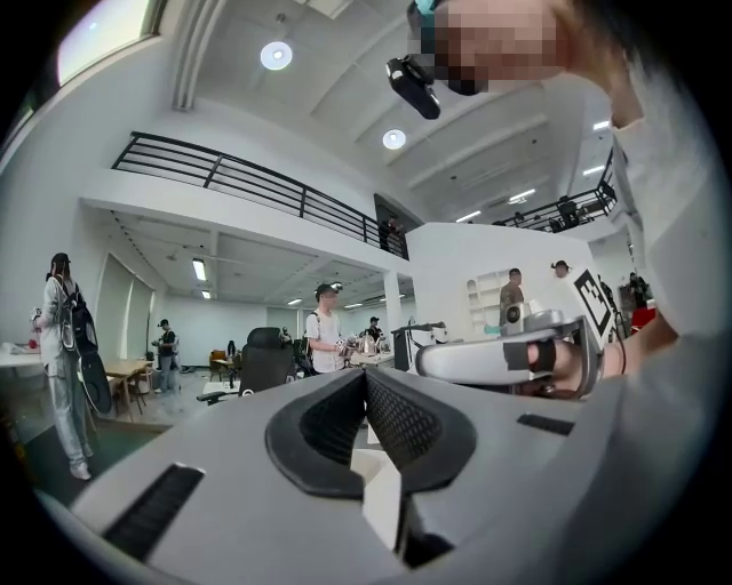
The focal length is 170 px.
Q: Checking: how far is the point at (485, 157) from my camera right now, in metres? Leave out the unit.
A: 3.891
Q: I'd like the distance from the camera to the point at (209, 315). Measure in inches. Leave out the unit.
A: 163.3
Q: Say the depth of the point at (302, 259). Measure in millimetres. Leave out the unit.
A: 3371
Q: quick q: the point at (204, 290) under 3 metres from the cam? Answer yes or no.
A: no
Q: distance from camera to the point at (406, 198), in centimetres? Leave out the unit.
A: 538.2
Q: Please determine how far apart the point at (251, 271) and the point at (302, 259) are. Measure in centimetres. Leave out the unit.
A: 144.2
